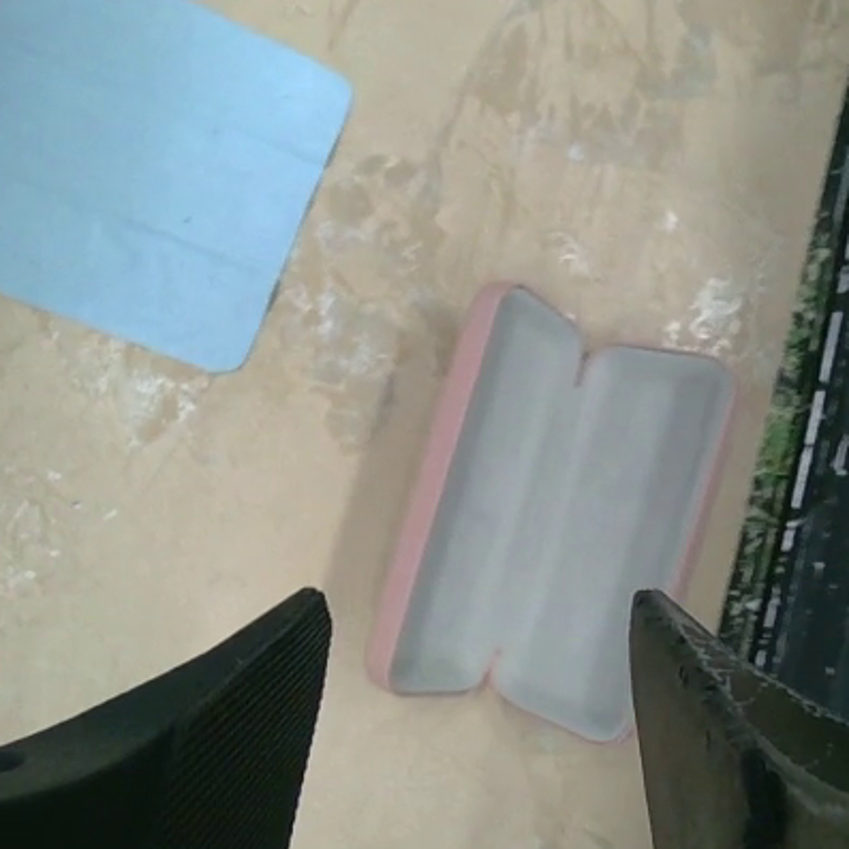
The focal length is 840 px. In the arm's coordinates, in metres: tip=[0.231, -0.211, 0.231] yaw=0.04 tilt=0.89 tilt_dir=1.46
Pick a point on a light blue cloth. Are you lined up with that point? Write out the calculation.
Light blue cloth: pixel (133, 146)
Spot straight below the gripper: (411, 557)
Offset right in the image ≈ -0.112 m
Offset up in the image ≈ 0.165 m
Image right, in the arm's axes = (cos(yaw), sin(yaw)) = (cos(0.04), sin(0.04)) = (0.999, 0.040)
Image up, in the arm's axes = (-sin(yaw), cos(yaw)) = (-0.040, 0.999)
Move = offset right × image right + offset up × image up = -0.112 × (0.999, 0.040) + 0.165 × (-0.040, 0.999) = (-0.118, 0.160) m
New position = tip + move = (0.231, -0.211) + (-0.118, 0.160) = (0.113, -0.051) m
Distance to move = √((-0.118)² + 0.160²) = 0.199 m
Lined up (within 0.02 m)? 0.199 ≥ 0.02, so no
